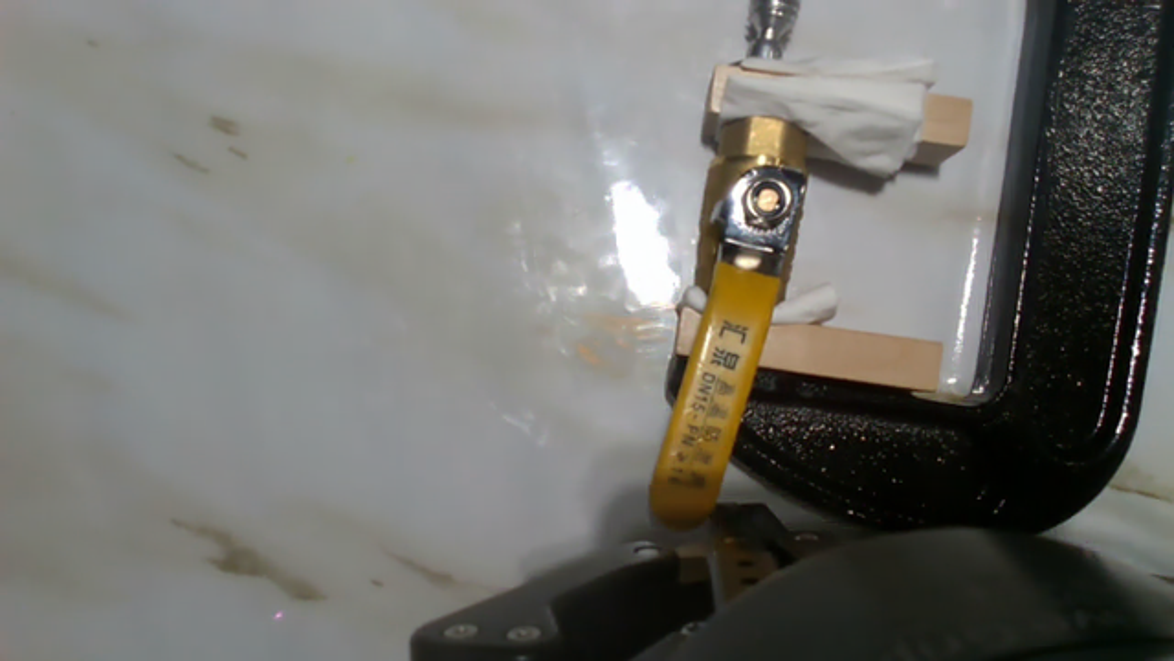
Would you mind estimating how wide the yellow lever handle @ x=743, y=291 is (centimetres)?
1.6 cm
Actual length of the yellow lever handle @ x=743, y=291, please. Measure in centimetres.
6.8 cm
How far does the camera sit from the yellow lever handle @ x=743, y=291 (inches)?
8.3 in
